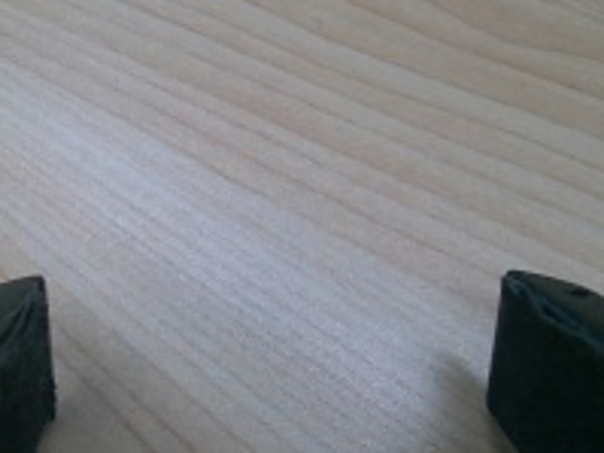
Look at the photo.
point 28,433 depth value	7.5 centimeters.
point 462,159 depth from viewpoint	13.6 centimeters.
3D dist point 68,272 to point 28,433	4.3 centimeters.
